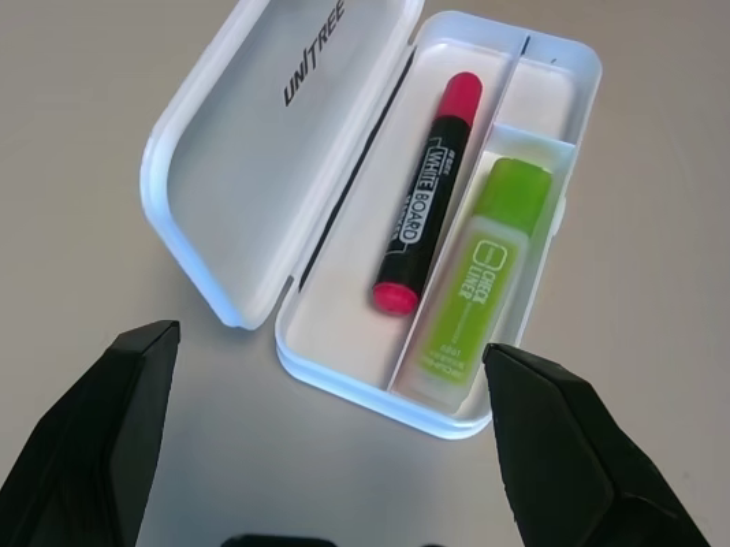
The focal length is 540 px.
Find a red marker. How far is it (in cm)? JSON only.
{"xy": [408, 260], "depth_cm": 20.5}
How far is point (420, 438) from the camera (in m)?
0.192
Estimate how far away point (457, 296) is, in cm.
20.2
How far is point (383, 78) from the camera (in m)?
0.242
